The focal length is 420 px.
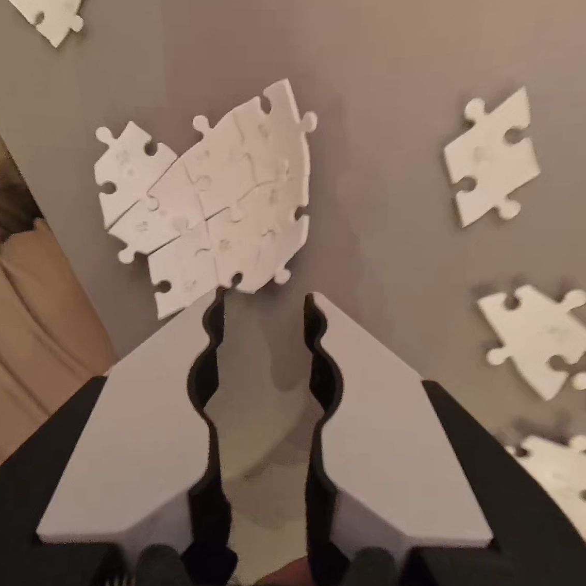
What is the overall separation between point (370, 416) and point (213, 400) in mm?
107

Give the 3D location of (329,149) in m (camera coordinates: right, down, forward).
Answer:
(0.012, -0.051, 0.160)

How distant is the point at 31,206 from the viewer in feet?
1.034

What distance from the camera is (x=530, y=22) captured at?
14.7 centimetres

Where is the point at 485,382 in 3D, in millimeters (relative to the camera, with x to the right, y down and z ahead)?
(68, 34, 152)

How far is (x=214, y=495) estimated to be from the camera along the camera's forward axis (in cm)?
7.2

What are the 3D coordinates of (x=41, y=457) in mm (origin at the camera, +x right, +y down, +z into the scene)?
(-45, 30, 68)

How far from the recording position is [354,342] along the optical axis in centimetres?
10.7

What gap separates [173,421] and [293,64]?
0.138 meters

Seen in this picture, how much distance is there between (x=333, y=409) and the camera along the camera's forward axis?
86 mm

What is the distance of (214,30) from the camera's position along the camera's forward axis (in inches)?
6.56

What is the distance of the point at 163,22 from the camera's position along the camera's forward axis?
17.0 centimetres

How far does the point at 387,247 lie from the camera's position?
6.19 inches

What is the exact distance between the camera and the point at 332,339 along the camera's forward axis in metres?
0.108
